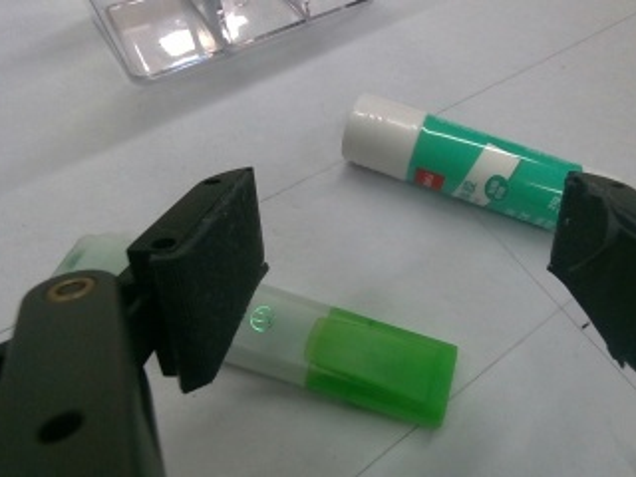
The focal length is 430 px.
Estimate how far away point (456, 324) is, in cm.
14.1
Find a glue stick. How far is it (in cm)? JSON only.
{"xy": [404, 144], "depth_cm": 14.8}
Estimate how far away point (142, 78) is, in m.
0.182
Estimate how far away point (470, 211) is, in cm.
16.3
